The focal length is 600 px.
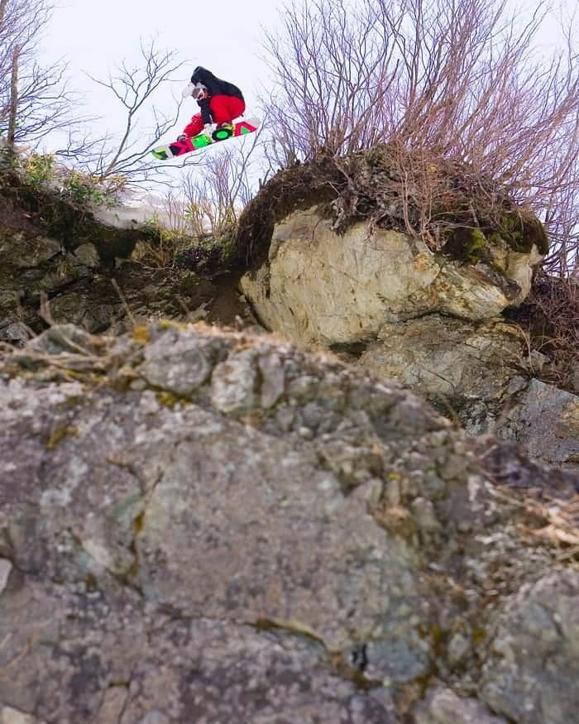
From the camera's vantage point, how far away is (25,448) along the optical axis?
2.83 meters

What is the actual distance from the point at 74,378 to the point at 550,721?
256cm

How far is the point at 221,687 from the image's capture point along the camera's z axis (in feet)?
7.80

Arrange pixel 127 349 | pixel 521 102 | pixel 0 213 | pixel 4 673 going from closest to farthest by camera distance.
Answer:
1. pixel 4 673
2. pixel 127 349
3. pixel 521 102
4. pixel 0 213

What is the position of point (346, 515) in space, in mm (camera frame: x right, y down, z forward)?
(250, 669, 2596)

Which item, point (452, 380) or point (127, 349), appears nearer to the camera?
point (127, 349)

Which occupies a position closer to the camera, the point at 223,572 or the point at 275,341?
the point at 223,572

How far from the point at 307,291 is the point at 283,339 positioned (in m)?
4.13

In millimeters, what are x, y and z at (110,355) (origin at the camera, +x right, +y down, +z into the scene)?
(-919, -34, 3064)

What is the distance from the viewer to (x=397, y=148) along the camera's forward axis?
648 centimetres

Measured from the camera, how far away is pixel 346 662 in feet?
7.89

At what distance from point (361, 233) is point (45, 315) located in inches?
167

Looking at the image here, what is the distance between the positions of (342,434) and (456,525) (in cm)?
65

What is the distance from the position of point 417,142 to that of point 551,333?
277cm

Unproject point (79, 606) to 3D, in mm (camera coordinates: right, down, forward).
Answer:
(-897, 1047, 2553)

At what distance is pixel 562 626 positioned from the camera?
7.69 ft

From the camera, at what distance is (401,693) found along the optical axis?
7.70ft

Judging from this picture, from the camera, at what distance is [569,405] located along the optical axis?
6.63 metres

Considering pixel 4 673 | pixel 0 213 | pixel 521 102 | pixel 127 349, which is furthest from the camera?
pixel 0 213

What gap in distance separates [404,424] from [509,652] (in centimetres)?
106

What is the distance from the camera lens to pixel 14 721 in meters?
2.36

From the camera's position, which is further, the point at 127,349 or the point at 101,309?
the point at 101,309

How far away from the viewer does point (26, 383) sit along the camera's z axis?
10.0ft
